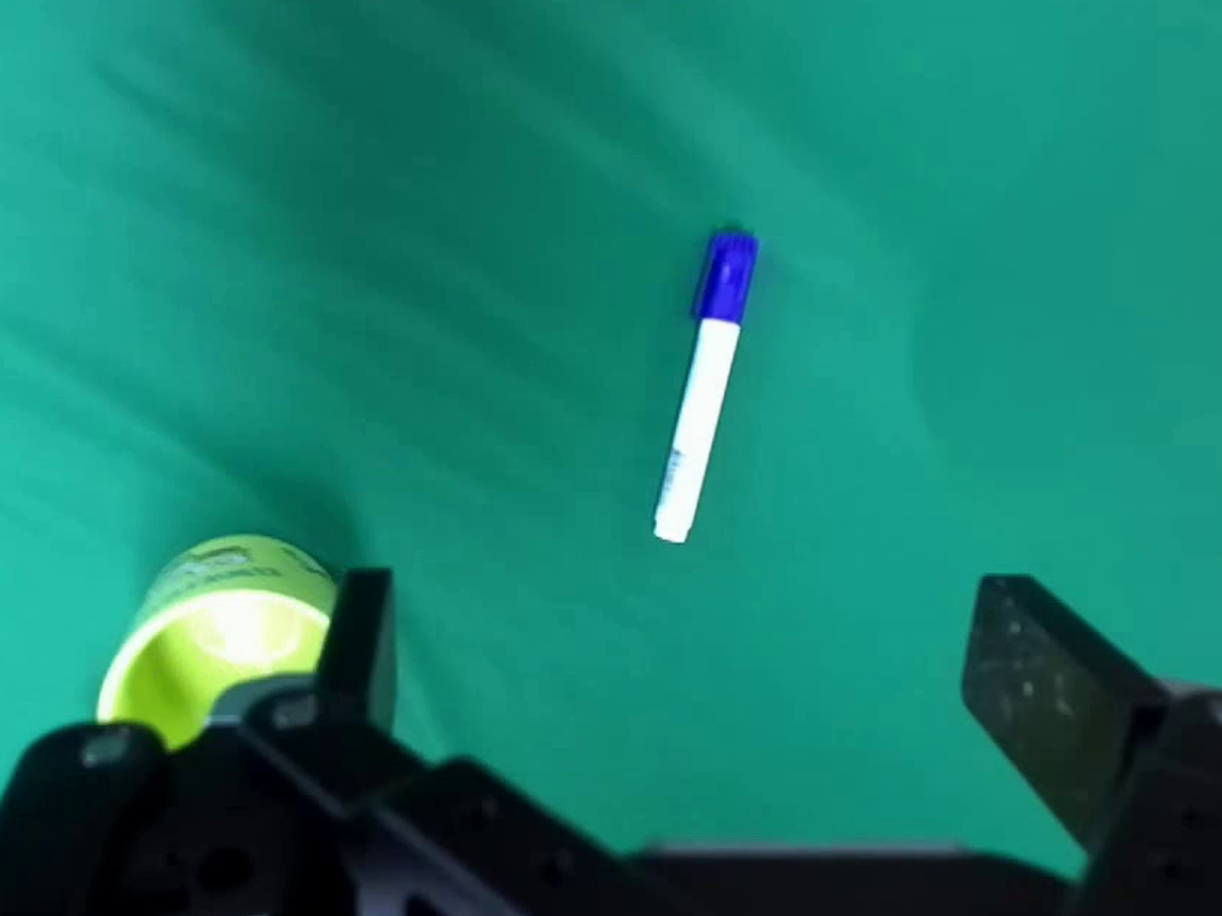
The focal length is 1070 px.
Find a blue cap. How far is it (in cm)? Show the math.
Position in the image: (731, 245)
Endpoints: (717, 319), (737, 230)
Size in the image = √((737 − 717)² + (319 − 230)²) = 91 px
Actual size ≈ 3.7 cm
Depth = focal length × actual size / size in the image = 1070 × 3.7 / 91 = 43.5 cm
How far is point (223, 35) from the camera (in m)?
0.399
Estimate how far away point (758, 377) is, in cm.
46.8
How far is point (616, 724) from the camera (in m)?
0.481
